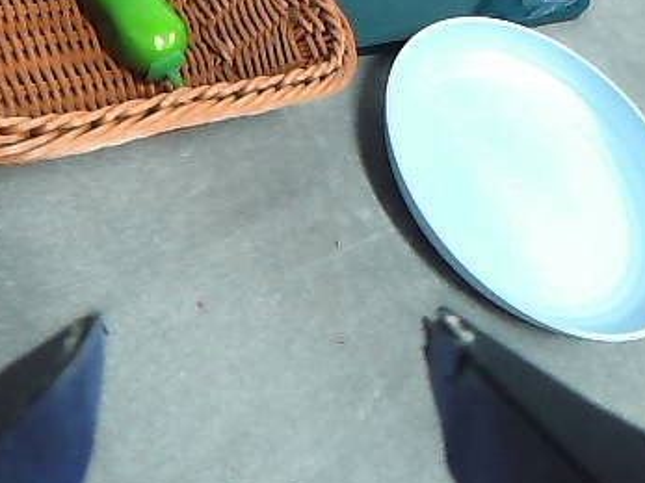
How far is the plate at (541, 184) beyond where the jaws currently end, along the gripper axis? About 32.3 cm.
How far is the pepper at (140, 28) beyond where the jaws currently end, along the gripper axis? About 24.3 cm.
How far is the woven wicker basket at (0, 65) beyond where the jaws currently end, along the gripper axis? About 23.4 cm.
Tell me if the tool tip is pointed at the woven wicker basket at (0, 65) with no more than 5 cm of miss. No
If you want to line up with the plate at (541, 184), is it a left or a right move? Should be right.
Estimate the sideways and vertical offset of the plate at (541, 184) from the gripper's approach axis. It's 15.2 cm to the right and 10.2 cm down in the gripper's frame.
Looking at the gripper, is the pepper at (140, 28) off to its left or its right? Confirmed: left.
